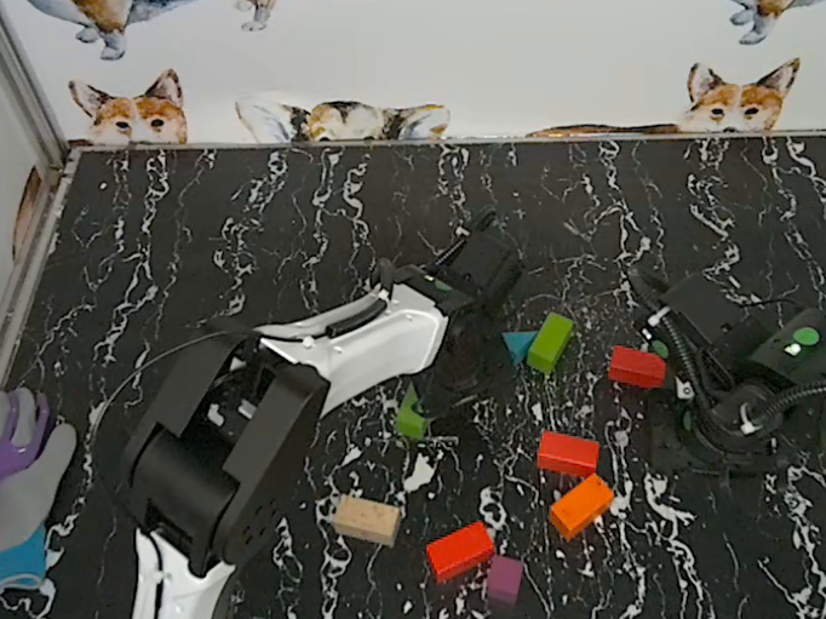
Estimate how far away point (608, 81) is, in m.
1.24
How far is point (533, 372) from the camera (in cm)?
101.2
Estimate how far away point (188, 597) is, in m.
0.57
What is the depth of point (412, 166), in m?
1.22
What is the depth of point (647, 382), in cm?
74.6
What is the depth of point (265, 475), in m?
0.53
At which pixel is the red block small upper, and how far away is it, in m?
(635, 368), 0.993 m
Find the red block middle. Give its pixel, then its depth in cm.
(561, 454), 92.3 cm
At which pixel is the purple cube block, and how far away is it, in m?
(508, 574), 0.862 m
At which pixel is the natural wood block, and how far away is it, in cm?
(372, 521), 87.7 cm
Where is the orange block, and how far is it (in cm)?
(584, 506), 88.8 cm
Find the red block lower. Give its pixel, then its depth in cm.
(454, 555), 85.6 cm
